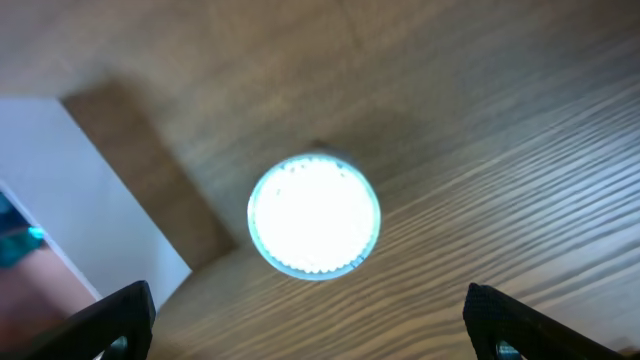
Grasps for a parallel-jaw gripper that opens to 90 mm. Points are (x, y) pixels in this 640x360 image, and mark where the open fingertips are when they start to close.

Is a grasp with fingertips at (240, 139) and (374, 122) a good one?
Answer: No

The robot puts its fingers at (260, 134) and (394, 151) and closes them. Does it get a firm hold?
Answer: No

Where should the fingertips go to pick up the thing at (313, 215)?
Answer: [[254, 178], [385, 200]]

